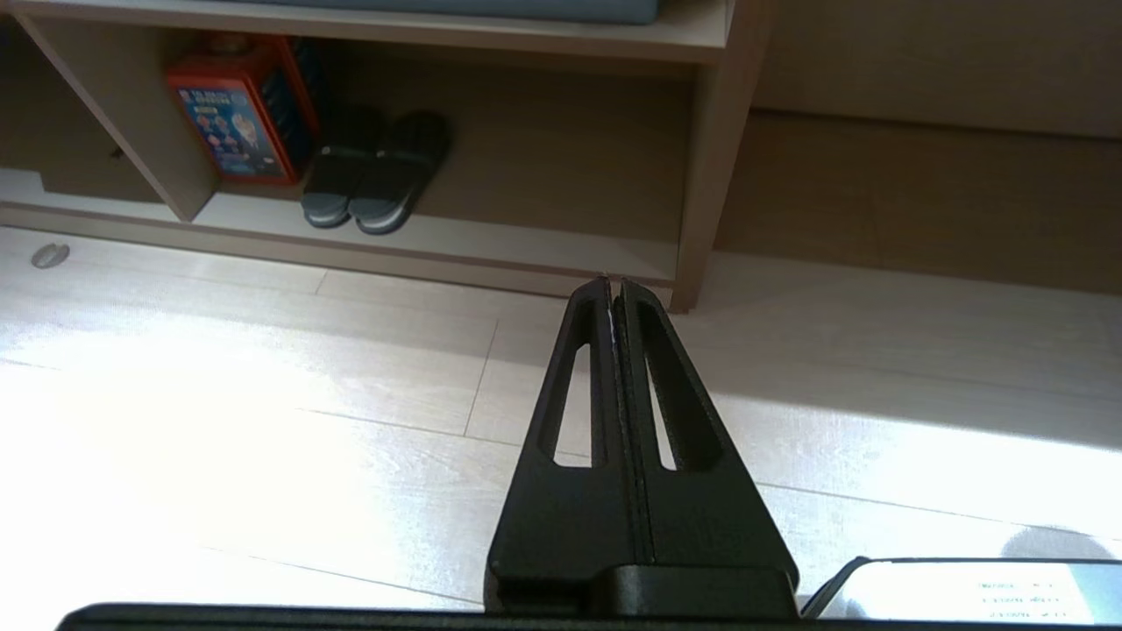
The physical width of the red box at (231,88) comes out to 0.159m.
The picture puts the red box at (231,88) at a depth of 0.828m.
